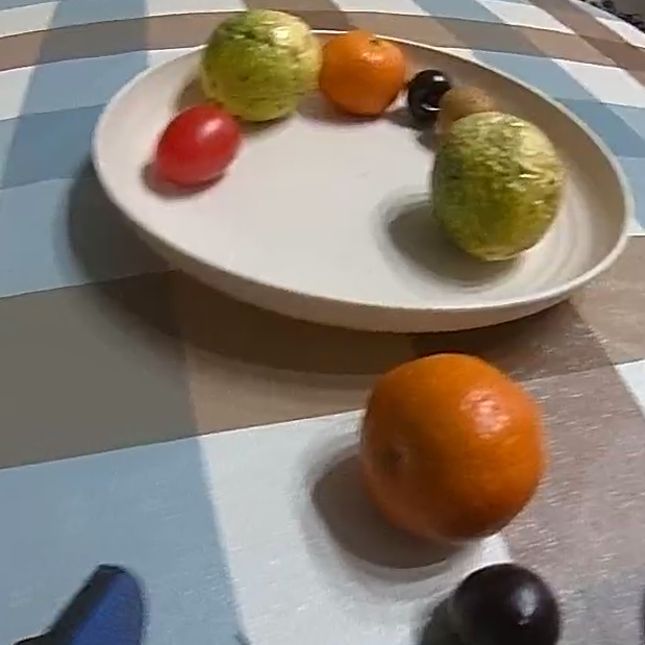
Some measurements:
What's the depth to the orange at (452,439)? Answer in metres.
0.145 m.

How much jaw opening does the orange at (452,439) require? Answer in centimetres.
4.5 cm.

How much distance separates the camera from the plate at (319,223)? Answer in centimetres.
24.4 cm.

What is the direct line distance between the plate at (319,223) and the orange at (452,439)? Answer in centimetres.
13.2 cm.

